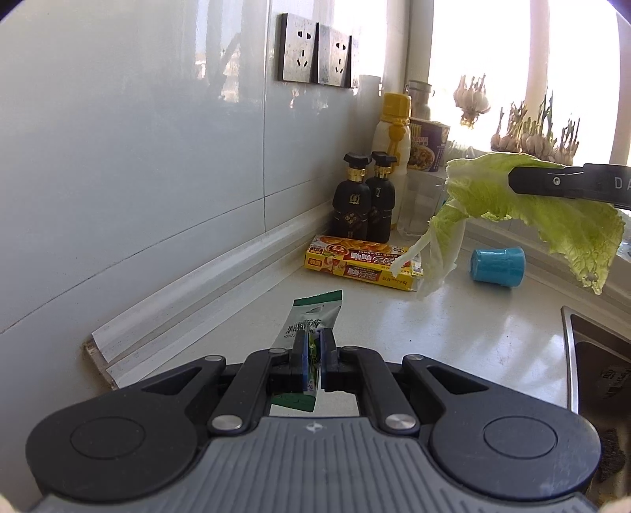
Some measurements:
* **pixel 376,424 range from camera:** 6 cm
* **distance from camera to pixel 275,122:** 28 cm
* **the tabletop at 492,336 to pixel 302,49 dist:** 38 cm
